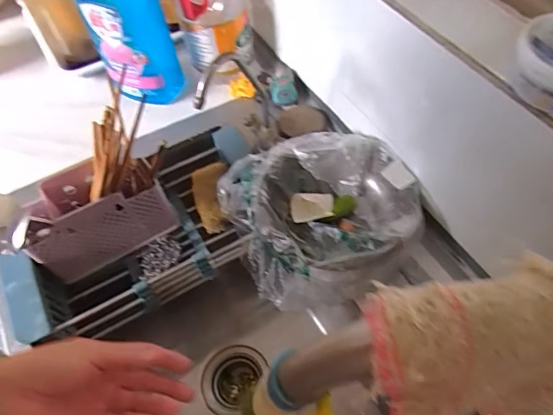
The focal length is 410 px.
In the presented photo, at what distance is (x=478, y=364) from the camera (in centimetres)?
13.8

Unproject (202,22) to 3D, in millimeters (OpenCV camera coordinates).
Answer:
(-114, -289, 657)

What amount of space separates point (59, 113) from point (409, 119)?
57.5cm

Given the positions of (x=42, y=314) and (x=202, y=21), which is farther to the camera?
(x=202, y=21)

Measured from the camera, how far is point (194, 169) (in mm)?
700

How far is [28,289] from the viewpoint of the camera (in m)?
0.555

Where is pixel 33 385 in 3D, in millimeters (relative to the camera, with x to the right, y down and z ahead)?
(-193, 143, 348)

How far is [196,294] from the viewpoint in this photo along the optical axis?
919 mm

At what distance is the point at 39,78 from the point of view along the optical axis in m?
0.770

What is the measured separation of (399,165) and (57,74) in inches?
24.45

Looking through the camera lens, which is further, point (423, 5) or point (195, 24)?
point (195, 24)

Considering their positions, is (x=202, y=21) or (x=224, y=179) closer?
(x=224, y=179)

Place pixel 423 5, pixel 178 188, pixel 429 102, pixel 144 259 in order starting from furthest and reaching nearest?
1. pixel 178 188
2. pixel 144 259
3. pixel 429 102
4. pixel 423 5

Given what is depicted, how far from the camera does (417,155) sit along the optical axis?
1.852 ft

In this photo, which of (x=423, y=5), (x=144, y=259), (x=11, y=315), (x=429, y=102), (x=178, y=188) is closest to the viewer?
(x=423, y=5)

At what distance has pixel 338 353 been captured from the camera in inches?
6.59

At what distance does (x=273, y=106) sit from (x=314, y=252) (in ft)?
0.989

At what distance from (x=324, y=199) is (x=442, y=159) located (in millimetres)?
170

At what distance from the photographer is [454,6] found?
0.414 meters

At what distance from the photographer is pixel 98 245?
61.8cm

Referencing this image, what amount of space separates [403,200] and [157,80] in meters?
0.432

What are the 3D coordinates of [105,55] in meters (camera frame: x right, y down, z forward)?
(-0.261, -0.234, 0.664)

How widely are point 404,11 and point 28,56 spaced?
0.727 m
